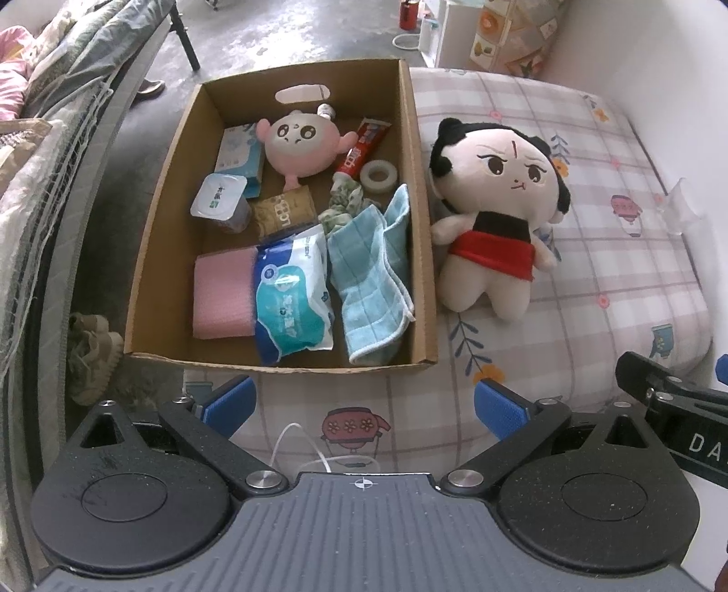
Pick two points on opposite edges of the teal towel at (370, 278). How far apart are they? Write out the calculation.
Real size ~ 16.2 cm
Edges: (367, 207), (374, 365)
Size in the image = sqrt((374 - 367)**2 + (365 - 207)**2) = 158 px
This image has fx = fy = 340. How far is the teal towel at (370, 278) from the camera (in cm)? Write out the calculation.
Depth = focal length * real size / size in the image = 340 * 16.2 / 158 = 34.9 cm
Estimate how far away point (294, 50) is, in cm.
107.9
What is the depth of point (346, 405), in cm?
34.8
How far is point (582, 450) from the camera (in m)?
0.061
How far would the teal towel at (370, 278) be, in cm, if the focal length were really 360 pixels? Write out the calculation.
Depth = focal length * real size / size in the image = 360 * 16.2 / 158 = 36.9 cm
